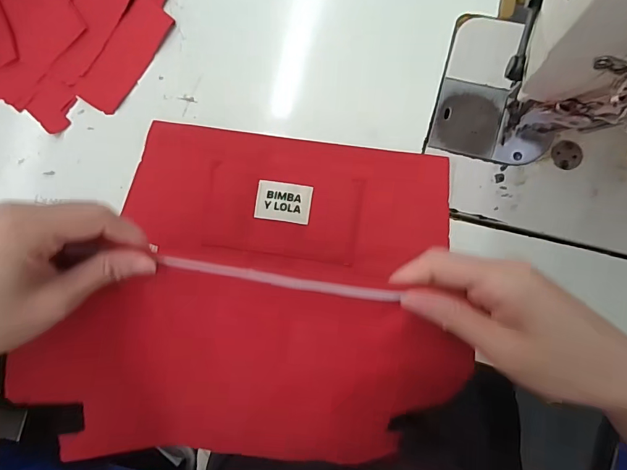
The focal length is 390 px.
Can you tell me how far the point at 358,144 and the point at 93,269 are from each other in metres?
0.25

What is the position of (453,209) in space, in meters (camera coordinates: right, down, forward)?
(0.118, -0.020, 0.346)

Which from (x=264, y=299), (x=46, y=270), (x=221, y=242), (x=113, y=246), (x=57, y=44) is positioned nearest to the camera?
(x=46, y=270)

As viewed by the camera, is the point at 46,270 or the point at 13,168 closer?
the point at 46,270

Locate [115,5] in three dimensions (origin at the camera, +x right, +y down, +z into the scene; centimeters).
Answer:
(-19.1, -21.8, 38.4)

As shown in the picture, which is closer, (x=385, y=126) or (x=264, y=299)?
(x=264, y=299)

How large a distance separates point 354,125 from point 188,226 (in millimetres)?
177

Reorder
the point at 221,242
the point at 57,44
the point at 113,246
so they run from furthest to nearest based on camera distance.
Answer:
the point at 57,44, the point at 221,242, the point at 113,246

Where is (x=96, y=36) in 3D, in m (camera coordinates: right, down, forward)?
(-0.211, -0.190, 0.383)

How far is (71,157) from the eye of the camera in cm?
36.8

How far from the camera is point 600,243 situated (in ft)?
1.12

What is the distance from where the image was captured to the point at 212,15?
39.2cm

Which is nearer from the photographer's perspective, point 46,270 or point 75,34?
point 46,270

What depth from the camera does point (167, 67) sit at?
378 mm

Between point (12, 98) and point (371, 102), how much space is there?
348 millimetres

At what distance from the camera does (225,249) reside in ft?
1.11

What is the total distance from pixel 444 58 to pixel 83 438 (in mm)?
420

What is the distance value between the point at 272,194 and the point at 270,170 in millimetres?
24

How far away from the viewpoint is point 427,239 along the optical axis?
0.33m

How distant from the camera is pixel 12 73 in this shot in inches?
14.93

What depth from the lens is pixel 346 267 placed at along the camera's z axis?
1.115 feet

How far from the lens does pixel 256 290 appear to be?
24.3 centimetres

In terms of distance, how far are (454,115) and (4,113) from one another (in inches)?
16.62
